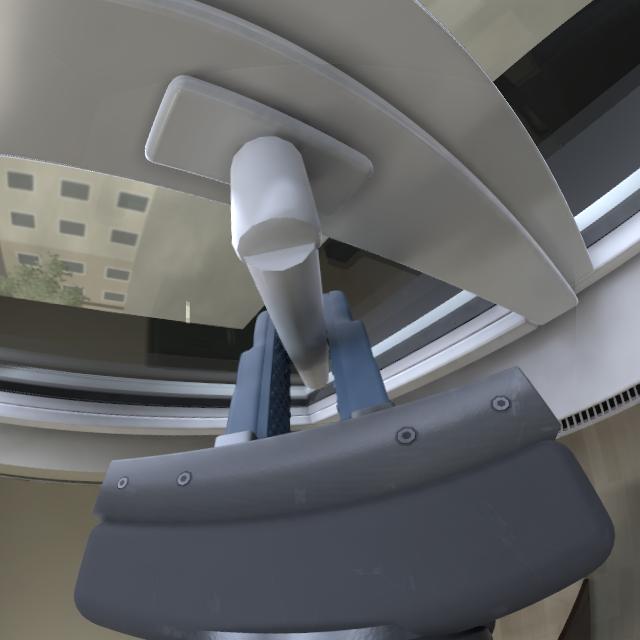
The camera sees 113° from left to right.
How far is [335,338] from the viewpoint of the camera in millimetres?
117

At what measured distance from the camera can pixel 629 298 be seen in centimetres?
27.8

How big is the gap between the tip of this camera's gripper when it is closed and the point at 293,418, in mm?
475

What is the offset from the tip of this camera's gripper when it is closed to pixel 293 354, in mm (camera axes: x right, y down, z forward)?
(-3, 13, -37)

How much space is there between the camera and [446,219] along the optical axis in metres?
0.14

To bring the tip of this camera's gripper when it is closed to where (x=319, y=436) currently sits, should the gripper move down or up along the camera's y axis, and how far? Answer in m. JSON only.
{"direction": "down", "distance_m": 0.025}

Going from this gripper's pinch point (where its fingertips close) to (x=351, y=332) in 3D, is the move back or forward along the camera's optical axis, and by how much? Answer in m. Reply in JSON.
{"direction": "back", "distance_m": 0.039}

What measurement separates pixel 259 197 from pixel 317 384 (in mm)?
117

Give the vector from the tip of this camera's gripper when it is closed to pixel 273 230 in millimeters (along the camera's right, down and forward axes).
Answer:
(-3, -18, -89)

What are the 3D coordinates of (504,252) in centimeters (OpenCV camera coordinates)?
(11.4, -4.2, 17.6)

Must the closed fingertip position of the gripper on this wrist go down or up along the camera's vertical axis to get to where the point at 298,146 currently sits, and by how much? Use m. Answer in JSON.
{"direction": "up", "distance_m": 0.049}

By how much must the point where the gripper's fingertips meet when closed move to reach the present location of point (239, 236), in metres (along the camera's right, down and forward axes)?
(-0.010, -0.017, -0.088)

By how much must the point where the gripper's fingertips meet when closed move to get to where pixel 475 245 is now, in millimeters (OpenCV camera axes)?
(94, -41, 10)

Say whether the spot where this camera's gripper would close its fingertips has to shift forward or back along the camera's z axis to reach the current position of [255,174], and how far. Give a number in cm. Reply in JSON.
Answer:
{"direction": "back", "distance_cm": 8.4}

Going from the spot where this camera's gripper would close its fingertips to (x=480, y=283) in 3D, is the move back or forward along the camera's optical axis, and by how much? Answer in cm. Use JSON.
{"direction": "forward", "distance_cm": 5.3}

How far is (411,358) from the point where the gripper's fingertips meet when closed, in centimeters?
32.3

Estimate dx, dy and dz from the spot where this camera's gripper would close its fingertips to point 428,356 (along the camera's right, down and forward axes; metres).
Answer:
(0.153, 0.050, 0.266)

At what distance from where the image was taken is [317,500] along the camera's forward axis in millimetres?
53
